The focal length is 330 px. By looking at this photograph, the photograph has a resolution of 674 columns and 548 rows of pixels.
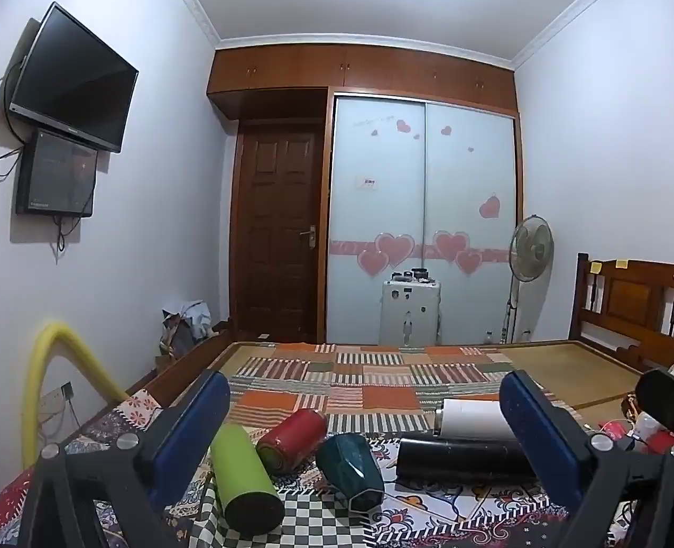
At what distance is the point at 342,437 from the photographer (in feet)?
1.193

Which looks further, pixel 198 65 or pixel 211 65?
pixel 211 65

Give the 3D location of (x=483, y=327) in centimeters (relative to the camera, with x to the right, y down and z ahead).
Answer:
(113.6, 41.7, 232.1)

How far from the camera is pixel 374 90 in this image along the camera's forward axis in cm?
218.3

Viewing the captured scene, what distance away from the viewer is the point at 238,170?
2897 millimetres

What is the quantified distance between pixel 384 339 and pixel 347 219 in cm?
89.5

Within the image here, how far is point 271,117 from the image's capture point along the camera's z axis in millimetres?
2830

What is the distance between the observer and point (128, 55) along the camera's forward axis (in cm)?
112.8

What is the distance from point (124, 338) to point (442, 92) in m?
2.722

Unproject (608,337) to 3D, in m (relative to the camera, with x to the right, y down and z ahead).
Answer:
(1.403, 0.331, 1.228)

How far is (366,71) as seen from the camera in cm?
216.8

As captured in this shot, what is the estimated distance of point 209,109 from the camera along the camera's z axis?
7.692ft

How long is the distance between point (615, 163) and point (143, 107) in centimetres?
258.8

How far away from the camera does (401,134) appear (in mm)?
2253

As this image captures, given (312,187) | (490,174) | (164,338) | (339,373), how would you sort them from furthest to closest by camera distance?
(312,187) → (490,174) → (164,338) → (339,373)

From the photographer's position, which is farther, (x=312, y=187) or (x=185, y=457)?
(x=312, y=187)

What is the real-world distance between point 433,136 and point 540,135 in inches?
32.82

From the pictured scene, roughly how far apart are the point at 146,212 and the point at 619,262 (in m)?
2.586

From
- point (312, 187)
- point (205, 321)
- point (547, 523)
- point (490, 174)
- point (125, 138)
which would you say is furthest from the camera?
point (312, 187)

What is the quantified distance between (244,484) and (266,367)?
999mm

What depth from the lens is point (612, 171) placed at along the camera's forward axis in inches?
46.92

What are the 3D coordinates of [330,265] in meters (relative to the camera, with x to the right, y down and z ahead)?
(-0.046, -0.064, 2.360)

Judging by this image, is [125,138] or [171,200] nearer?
[125,138]
